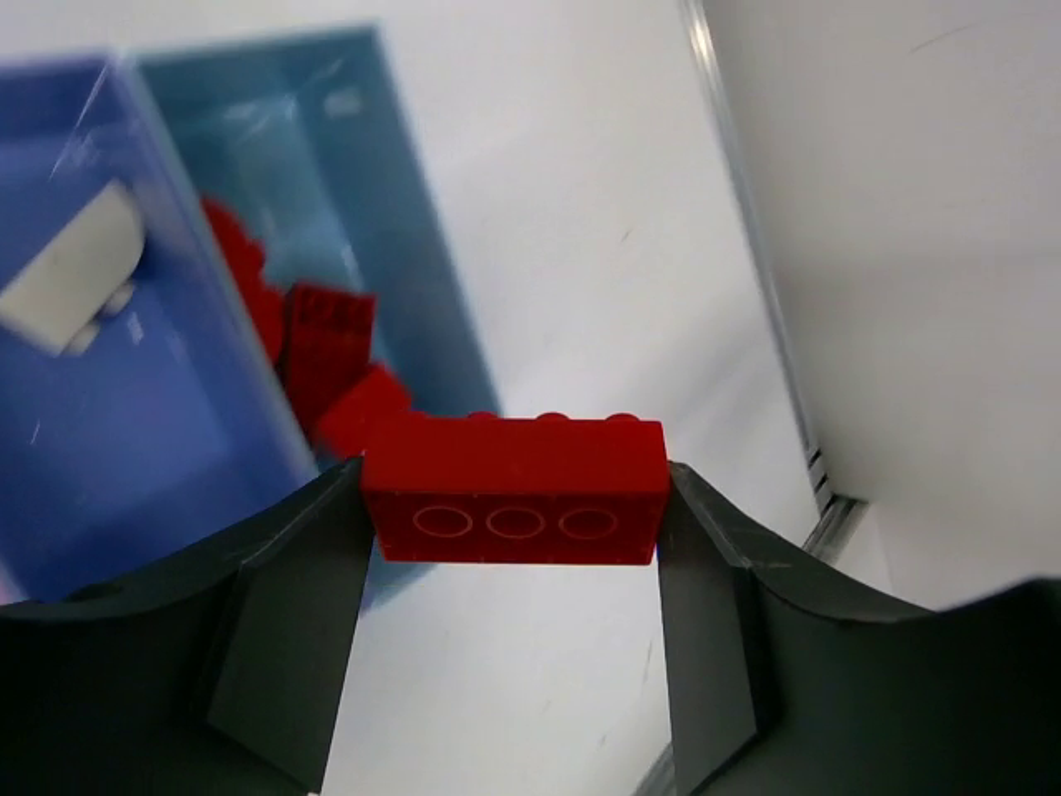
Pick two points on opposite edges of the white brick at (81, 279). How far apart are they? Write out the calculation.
True span ≈ 4.5 cm
Edge pixels: (25, 337), (140, 220)
Apparent span = √((140 - 25)² + (337 - 220)²) = 164 px
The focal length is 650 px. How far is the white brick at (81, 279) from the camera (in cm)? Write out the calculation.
Distance = focal length · true span / apparent span = 650 · 4.5 / 164 = 17.8 cm
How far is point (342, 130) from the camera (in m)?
0.229
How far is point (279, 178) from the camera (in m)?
0.245
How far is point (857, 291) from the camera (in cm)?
49.4
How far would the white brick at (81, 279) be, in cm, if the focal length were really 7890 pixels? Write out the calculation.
Distance = focal length · true span / apparent span = 7890 · 4.5 / 164 = 216.5 cm
